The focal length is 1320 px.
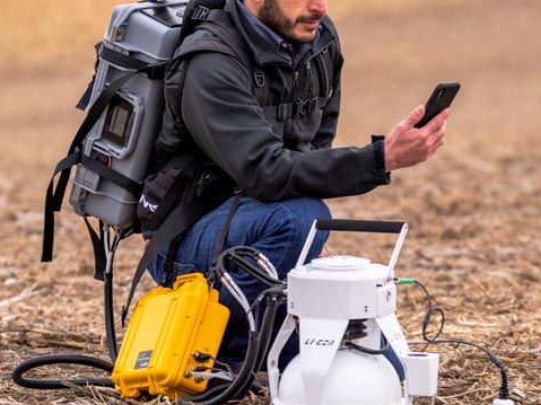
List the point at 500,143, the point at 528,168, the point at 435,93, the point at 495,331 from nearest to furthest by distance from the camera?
the point at 435,93 < the point at 495,331 < the point at 528,168 < the point at 500,143

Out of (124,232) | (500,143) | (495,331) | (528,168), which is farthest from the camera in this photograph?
(500,143)

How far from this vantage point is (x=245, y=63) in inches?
175

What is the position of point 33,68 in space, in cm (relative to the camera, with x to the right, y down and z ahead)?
(-556, -315, 3077)

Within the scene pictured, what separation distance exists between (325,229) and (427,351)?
1.10m

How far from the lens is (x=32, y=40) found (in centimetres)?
3395

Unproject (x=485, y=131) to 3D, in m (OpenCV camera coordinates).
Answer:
(2.61, -0.87, 16.11)

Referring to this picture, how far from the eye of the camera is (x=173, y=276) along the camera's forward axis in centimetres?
473

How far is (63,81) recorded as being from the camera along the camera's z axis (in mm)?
29047

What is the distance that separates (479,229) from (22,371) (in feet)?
13.3

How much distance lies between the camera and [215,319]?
14.5 ft

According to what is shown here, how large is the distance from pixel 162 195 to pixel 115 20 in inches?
24.5

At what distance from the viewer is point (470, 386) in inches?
187

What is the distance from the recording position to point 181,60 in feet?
14.4

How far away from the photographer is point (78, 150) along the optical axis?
4.67m

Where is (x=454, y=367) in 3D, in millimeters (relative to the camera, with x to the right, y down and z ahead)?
(694, 622, 5017)

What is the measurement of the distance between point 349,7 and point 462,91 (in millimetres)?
12811

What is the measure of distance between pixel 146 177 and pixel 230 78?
0.54 meters

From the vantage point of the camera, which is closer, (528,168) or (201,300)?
(201,300)

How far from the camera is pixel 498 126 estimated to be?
58.8ft

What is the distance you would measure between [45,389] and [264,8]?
1614 millimetres

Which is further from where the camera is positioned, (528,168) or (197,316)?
(528,168)
